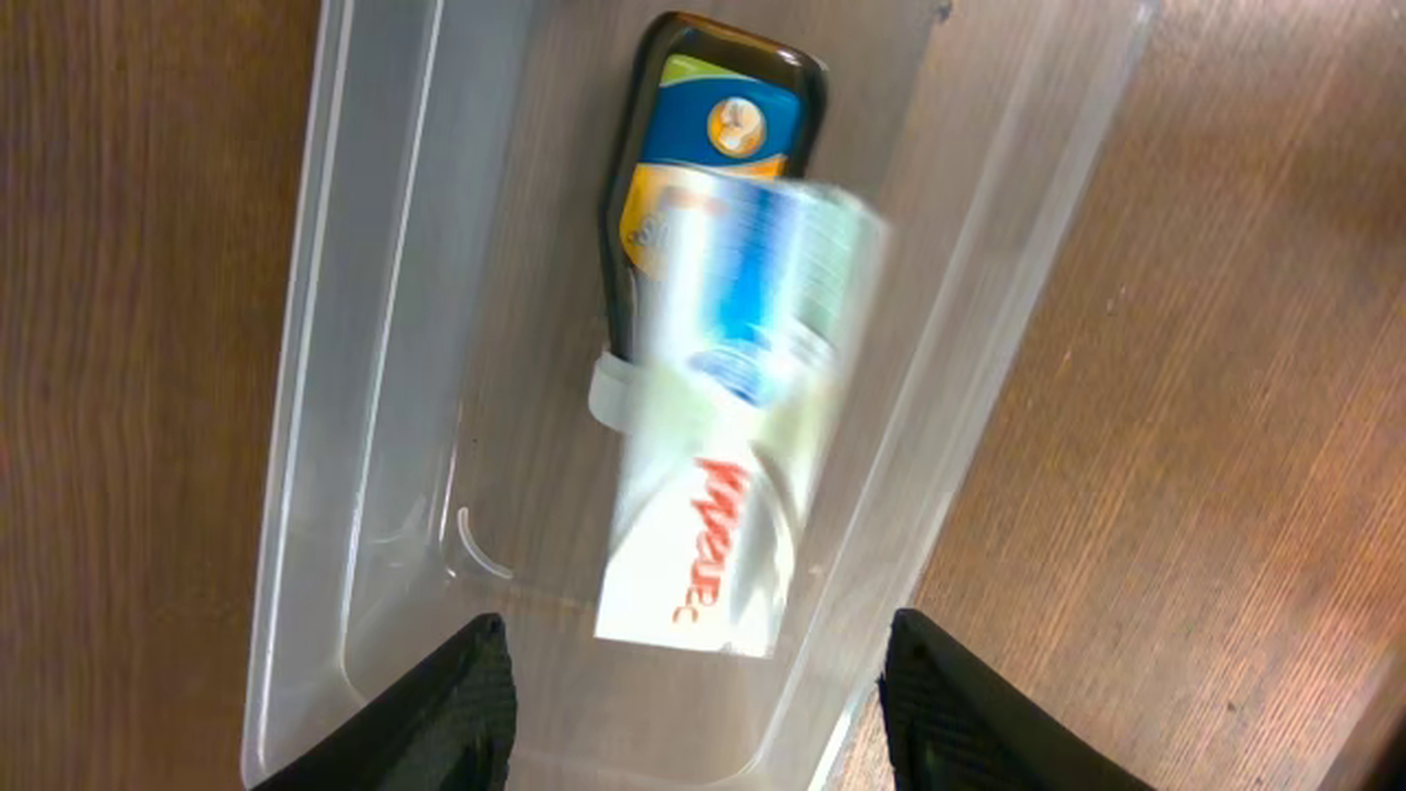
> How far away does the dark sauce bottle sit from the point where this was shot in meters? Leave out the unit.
0.172
